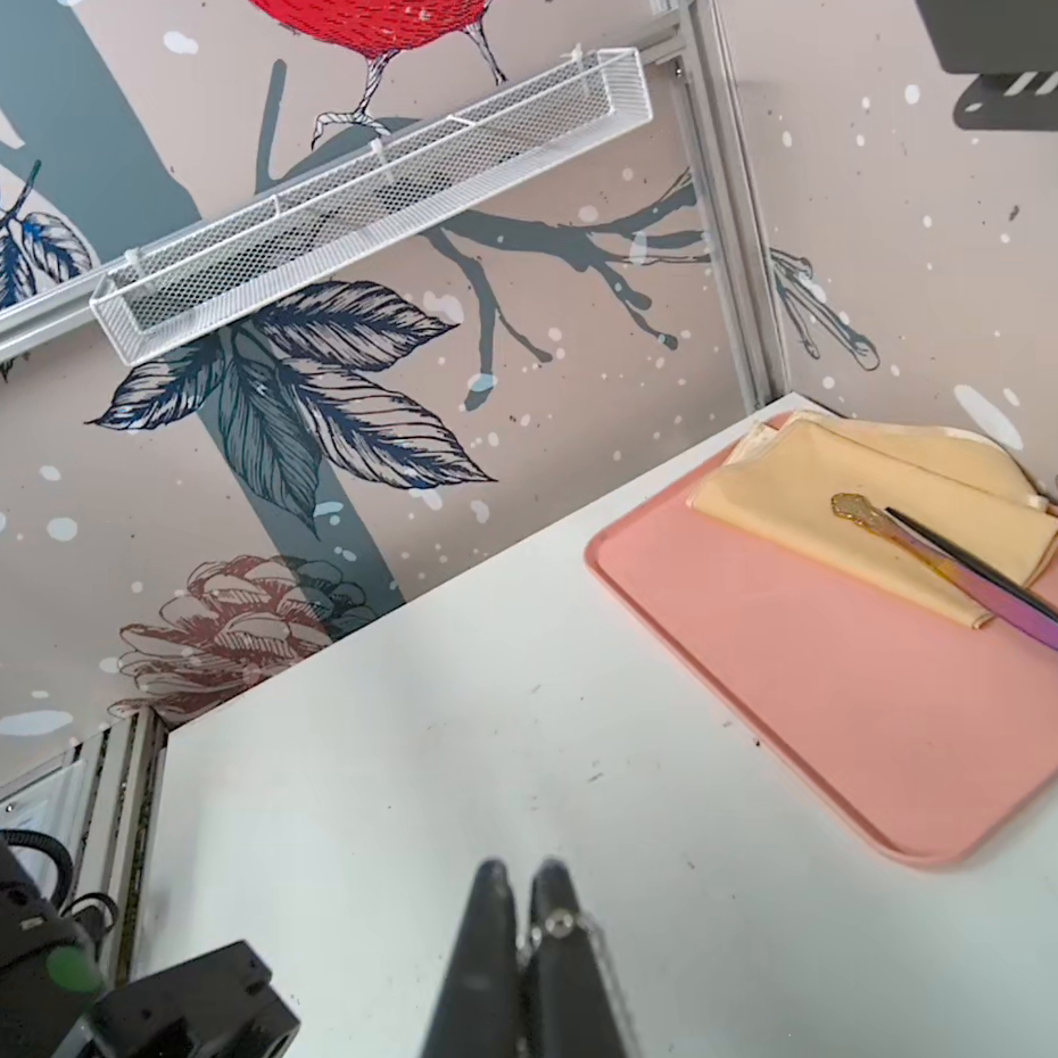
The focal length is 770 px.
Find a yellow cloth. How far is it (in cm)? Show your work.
Location: (955, 482)
Opposite edges: (749, 436), (1045, 564)
Span in pixels = √((1045 - 749)² + (564 - 436)²) = 322 px
Actual span ≈ 26.9 cm
Depth = focal length · actual span / span in pixels = 770 · 26.9 / 322 = 64.3 cm
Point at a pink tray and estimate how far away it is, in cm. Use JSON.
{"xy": [925, 719], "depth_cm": 46.5}
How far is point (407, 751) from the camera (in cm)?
60.4
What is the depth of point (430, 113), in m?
0.668
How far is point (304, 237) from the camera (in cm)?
62.2
